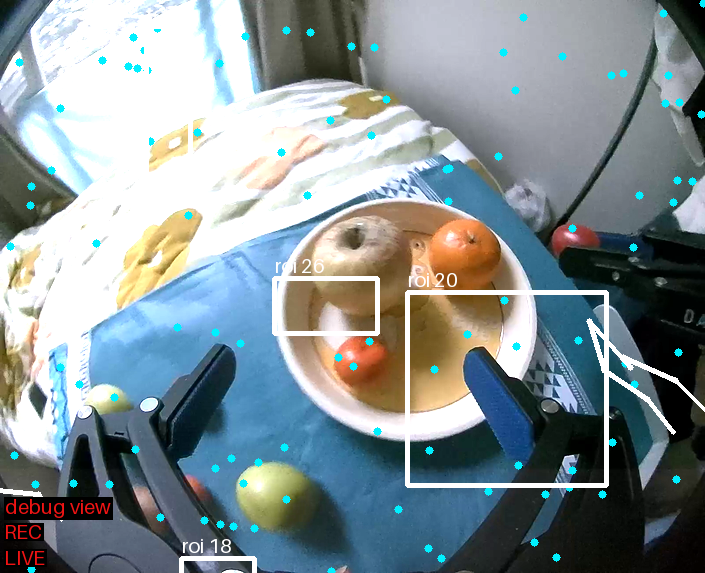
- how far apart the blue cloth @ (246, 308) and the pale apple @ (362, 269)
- 12.2 centimeters
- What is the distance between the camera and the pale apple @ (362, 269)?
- 16.9 centimeters
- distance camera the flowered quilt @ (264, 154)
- 66.4 centimeters
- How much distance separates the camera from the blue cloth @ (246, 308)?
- 22.8 centimeters
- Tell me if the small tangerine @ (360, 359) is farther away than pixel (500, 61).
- No
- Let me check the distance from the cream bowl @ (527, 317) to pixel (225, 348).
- 20.3 centimeters
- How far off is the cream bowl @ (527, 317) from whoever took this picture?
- 17.6 centimeters
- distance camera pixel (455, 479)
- 14.2 centimeters
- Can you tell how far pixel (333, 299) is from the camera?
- 18.3 centimeters
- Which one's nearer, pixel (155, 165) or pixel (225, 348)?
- Pixel (225, 348)
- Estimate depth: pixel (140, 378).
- 18.9 centimeters
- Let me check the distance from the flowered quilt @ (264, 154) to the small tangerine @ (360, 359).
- 66.7 centimeters
